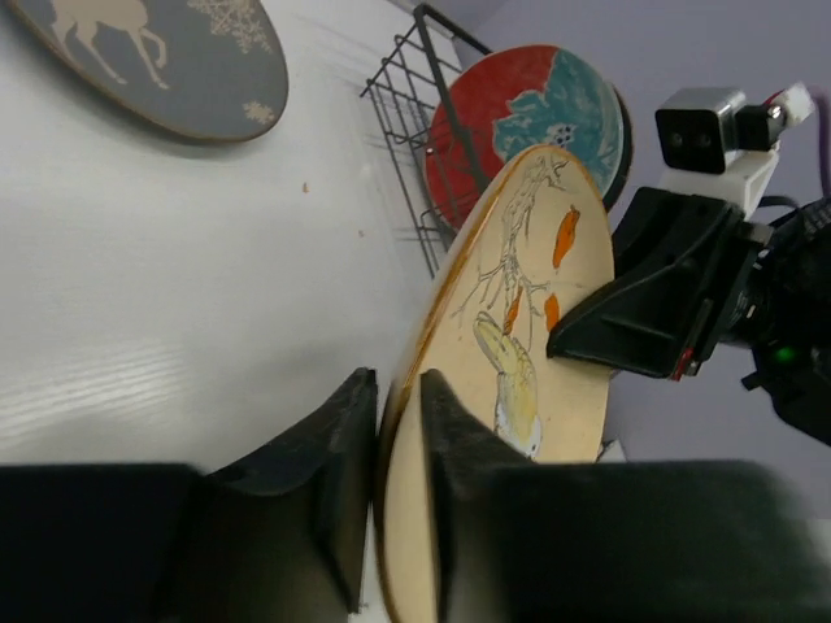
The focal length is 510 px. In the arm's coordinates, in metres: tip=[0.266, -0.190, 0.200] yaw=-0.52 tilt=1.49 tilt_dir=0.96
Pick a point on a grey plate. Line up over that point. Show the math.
Grey plate: pixel (195, 65)
Spot straight below the gripper: (125, 482)
Error right in the image ≈ -0.044 m, ignoring height (the point only appears right of the landing spot because of the viewpoint)
Error up in the image ≈ 0.287 m
Image right, in the arm's axes = (cos(yaw), sin(yaw)) = (cos(-0.52), sin(-0.52)) = (0.868, -0.497)
Image up, in the arm's axes = (-sin(yaw), cos(yaw)) = (0.497, 0.868)
Move = error right × image right + error up × image up = -0.044 × (0.868, -0.497) + 0.287 × (0.497, 0.868) = (0.104, 0.271) m
Goal = tip + move = (0.266, -0.190) + (0.104, 0.271) = (0.370, 0.081) m
Distance to move = √(0.104² + 0.271²) = 0.290 m
Lined up already (within 0.02 m)? 0.290 ≥ 0.02, so no
